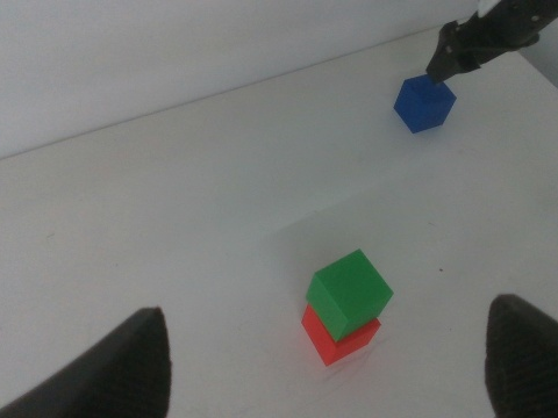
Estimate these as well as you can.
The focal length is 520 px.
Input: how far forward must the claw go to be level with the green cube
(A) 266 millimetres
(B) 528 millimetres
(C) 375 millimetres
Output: A
